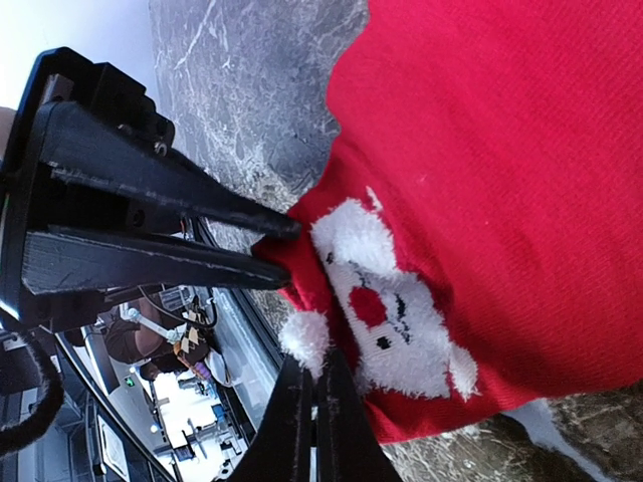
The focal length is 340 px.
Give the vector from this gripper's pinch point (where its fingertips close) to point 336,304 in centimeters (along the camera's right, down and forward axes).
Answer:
(0.6, -1.2, 1.5)

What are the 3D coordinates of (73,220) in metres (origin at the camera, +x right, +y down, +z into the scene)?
(-0.082, -0.007, 0.099)

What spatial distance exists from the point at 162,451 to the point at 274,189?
4.20 meters

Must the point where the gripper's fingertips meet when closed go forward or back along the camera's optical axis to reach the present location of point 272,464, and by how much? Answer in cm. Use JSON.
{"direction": "back", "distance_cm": 3.8}

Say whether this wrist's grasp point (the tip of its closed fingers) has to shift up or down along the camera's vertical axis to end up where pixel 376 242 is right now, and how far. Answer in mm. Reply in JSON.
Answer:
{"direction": "up", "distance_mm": 30}

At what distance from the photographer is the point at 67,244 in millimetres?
77

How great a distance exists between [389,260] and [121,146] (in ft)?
0.25

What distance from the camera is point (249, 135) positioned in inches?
6.83

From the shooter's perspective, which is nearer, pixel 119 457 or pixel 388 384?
pixel 388 384

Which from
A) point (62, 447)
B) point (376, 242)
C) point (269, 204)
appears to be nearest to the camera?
point (376, 242)

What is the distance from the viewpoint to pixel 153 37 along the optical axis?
491mm

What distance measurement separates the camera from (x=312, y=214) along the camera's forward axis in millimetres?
107

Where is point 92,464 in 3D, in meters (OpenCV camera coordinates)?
(-2.465, 2.510, 2.777)

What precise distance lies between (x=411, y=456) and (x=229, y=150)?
20.0 cm

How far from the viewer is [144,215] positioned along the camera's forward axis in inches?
5.36

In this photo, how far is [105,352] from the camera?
911 millimetres

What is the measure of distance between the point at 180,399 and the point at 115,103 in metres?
3.79

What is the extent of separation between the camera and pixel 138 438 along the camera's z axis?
3.18 metres

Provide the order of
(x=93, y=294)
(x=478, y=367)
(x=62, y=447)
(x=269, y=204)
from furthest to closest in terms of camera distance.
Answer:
(x=62, y=447)
(x=269, y=204)
(x=93, y=294)
(x=478, y=367)

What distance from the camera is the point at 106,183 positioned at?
0.258 ft

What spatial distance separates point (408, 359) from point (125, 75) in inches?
5.40

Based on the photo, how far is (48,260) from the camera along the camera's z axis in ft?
0.25

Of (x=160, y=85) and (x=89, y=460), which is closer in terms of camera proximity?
(x=160, y=85)

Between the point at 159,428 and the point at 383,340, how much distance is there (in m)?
4.08

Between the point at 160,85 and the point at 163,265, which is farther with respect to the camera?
the point at 160,85

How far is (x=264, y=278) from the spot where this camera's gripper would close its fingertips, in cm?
2.5

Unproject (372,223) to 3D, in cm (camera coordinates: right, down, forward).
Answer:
(1.6, -0.5, 8.8)
